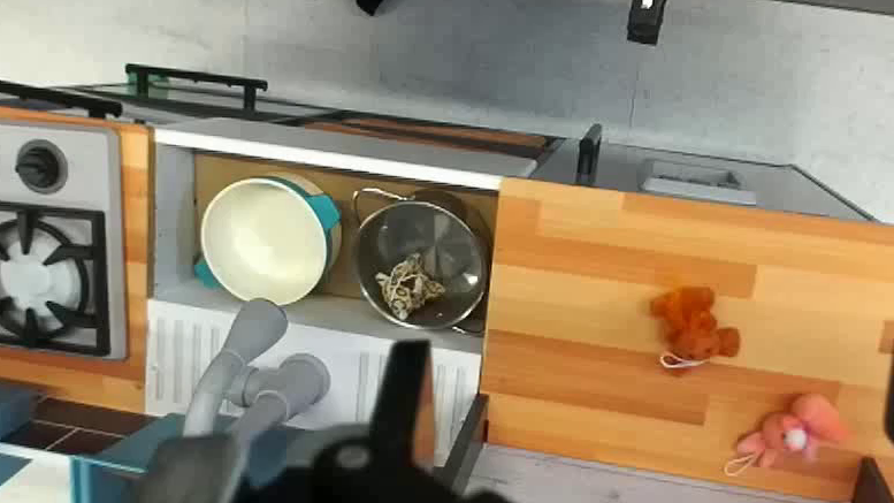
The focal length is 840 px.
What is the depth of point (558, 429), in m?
0.771
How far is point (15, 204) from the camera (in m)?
0.830
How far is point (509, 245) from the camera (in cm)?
73.9
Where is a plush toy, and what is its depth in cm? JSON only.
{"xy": [696, 338], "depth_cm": 67.7}
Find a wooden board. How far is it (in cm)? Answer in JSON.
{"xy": [830, 283], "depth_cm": 69.3}
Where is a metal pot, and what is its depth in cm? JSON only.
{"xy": [420, 226], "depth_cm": 84.5}
